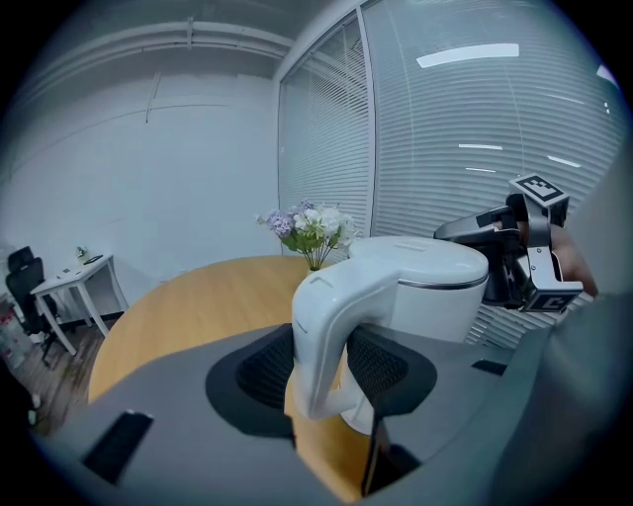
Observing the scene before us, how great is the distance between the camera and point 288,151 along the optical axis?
107.4 cm

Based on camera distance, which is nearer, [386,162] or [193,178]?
[386,162]

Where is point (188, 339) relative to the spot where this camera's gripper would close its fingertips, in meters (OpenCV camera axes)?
(-0.318, 0.158, 0.154)

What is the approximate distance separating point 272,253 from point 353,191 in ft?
3.348

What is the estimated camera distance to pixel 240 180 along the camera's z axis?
3.926 feet

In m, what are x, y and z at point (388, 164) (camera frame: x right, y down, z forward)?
(0.290, -0.358, 0.518)

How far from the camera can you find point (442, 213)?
407 millimetres

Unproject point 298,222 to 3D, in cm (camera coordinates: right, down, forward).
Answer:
(-3.0, -4.9, 24.2)

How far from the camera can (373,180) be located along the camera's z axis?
0.559 m

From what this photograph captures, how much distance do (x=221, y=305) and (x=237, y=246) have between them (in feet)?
3.397

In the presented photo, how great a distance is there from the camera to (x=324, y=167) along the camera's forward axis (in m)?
0.792

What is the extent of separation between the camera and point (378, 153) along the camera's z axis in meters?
0.529

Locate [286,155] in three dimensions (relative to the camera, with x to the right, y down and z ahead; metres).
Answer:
(-0.252, -0.815, 1.108)

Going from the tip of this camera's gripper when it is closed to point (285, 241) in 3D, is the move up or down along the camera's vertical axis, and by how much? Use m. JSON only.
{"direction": "up", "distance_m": 0.080}

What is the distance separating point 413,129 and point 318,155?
55.5cm

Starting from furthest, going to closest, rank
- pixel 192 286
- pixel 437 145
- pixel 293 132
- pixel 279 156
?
pixel 279 156
pixel 293 132
pixel 192 286
pixel 437 145

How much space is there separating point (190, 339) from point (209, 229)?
1190 mm

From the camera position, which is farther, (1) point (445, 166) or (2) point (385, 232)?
(2) point (385, 232)

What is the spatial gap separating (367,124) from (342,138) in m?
0.158

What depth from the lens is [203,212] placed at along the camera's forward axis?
1109 millimetres

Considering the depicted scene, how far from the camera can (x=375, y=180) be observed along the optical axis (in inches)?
22.03

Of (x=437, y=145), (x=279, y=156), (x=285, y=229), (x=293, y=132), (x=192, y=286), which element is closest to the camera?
(x=285, y=229)

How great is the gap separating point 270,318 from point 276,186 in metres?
1.259

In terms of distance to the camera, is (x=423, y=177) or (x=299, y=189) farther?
(x=299, y=189)

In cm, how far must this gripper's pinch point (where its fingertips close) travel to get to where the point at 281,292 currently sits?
40.9

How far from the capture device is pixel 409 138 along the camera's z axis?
0.419 meters

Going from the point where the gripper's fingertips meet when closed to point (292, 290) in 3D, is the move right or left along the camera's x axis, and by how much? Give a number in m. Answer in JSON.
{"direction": "left", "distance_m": 0.092}
